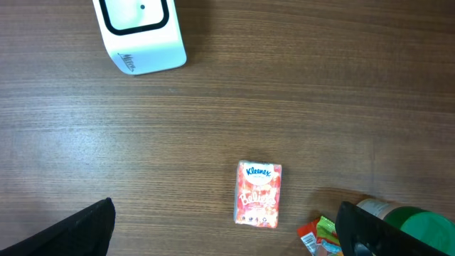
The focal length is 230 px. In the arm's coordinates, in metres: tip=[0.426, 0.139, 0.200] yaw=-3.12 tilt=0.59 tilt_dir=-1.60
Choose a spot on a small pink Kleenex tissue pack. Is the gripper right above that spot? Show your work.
Small pink Kleenex tissue pack: at (259, 193)
Where the gripper would land: (219, 180)
Error right in the picture ≈ 0.045 m
Error up in the picture ≈ -0.013 m
Picture right, in the arm's axes = (cos(yaw), sin(yaw)) = (cos(-3.12), sin(-3.12)) = (-1.000, -0.022)
Picture up, in the arm's axes = (-sin(yaw), cos(yaw)) = (0.022, -1.000)
Move = error right * picture right + error up * picture up = 0.045 * (-1.000, -0.022) + (-0.013) * (0.022, -1.000) = (-0.045, 0.012) m
Target = tip + move = (0.426, 0.139) + (-0.045, 0.012) = (0.381, 0.151) m
Length of the move = sqrt((-0.045)^2 + 0.012^2) = 0.047 m
Lined up (within 0.02 m)? 0.047 >= 0.02, so no
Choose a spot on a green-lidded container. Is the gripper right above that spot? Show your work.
Green-lidded container: at (411, 222)
Where the gripper would land: (219, 180)
Error right in the picture ≈ 0.181 m
Error up in the picture ≈ -0.033 m
Picture right, in the arm's axes = (cos(yaw), sin(yaw)) = (cos(-3.12), sin(-3.12)) = (-1.000, -0.022)
Picture up, in the arm's axes = (-sin(yaw), cos(yaw)) = (0.022, -1.000)
Move = error right * picture right + error up * picture up = 0.181 * (-1.000, -0.022) + (-0.033) * (0.022, -1.000) = (-0.182, 0.029) m
Target = tip + move = (0.426, 0.139) + (-0.182, 0.029) = (0.244, 0.168) m
Length of the move = sqrt((-0.182)^2 + 0.029^2) = 0.184 m
Lined up (within 0.02 m)? 0.184 >= 0.02, so no
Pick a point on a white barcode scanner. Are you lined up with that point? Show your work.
White barcode scanner: at (139, 32)
Where the gripper would land: (219, 180)
Error right in the picture ≈ -0.094 m
Error up in the picture ≈ 0.168 m
Picture right, in the arm's axes = (cos(yaw), sin(yaw)) = (cos(-3.12), sin(-3.12)) = (-1.000, -0.022)
Picture up, in the arm's axes = (-sin(yaw), cos(yaw)) = (0.022, -1.000)
Move = error right * picture right + error up * picture up = -0.094 * (-1.000, -0.022) + 0.168 * (0.022, -1.000) = (0.098, -0.166) m
Target = tip + move = (0.426, 0.139) + (0.098, -0.166) = (0.524, -0.027) m
Length of the move = sqrt(0.098^2 + (-0.166)^2) = 0.193 m
Lined up (within 0.02 m)? 0.193 >= 0.02, so no
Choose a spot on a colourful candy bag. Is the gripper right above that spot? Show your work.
Colourful candy bag: at (320, 235)
Where the gripper would land: (219, 180)
Error right in the picture ≈ 0.125 m
Error up in the picture ≈ -0.065 m
Picture right, in the arm's axes = (cos(yaw), sin(yaw)) = (cos(-3.12), sin(-3.12)) = (-1.000, -0.022)
Picture up, in the arm's axes = (-sin(yaw), cos(yaw)) = (0.022, -1.000)
Move = error right * picture right + error up * picture up = 0.125 * (-1.000, -0.022) + (-0.065) * (0.022, -1.000) = (-0.126, 0.062) m
Target = tip + move = (0.426, 0.139) + (-0.126, 0.062) = (0.300, 0.201) m
Length of the move = sqrt((-0.126)^2 + 0.062^2) = 0.140 m
Lined up (within 0.02 m)? 0.140 >= 0.02, so no
